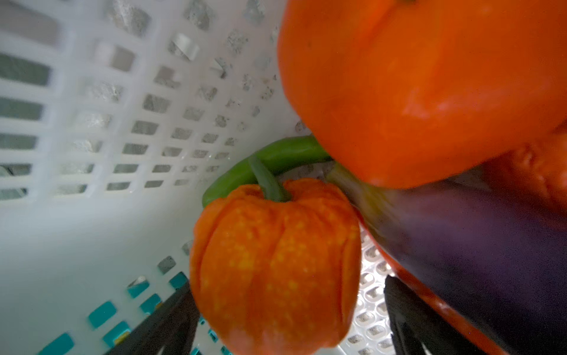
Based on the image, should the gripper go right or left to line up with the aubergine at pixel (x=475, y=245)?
right
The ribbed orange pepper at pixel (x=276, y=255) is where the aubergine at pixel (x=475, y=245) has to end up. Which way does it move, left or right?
left
